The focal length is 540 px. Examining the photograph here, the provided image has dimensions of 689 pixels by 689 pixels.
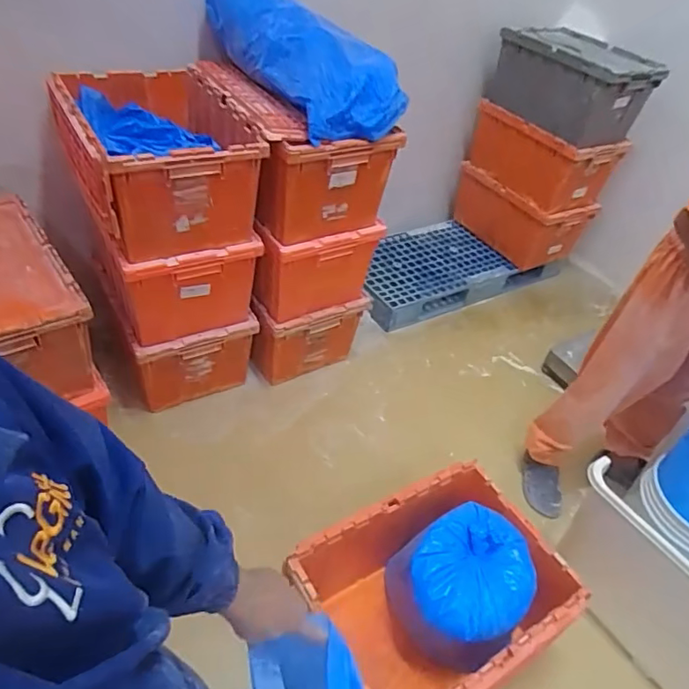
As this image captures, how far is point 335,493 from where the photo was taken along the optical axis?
5.753ft

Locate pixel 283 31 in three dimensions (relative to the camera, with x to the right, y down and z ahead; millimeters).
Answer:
(-183, -937, 1607)

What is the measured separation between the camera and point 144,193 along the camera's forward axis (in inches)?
53.78

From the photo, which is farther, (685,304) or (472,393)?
(472,393)

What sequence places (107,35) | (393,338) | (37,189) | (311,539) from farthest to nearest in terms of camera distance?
(393,338) → (37,189) → (107,35) → (311,539)

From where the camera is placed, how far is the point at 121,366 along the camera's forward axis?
1.828 meters

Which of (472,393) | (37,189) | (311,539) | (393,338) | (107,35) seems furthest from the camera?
(393,338)

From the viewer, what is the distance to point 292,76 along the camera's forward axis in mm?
1556

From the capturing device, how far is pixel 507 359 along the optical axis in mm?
2512

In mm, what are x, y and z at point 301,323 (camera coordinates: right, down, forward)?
(-155, -75, 1949)

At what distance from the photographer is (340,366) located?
230.9 centimetres

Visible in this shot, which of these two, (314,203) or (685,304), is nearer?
(685,304)

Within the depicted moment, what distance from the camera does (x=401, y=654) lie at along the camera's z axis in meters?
1.438

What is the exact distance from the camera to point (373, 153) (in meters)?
1.639

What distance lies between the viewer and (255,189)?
1.506 m

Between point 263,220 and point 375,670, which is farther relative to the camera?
point 263,220

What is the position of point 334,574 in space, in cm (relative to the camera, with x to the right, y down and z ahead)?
(-3.0, 68.9, 160.7)

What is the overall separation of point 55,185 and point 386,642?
6.062 feet

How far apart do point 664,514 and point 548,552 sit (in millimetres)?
408

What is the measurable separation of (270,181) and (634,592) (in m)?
1.580

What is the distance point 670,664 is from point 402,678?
2.337 feet

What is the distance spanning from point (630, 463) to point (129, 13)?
2.118m

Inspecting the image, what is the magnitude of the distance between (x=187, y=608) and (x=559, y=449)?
159.1 cm
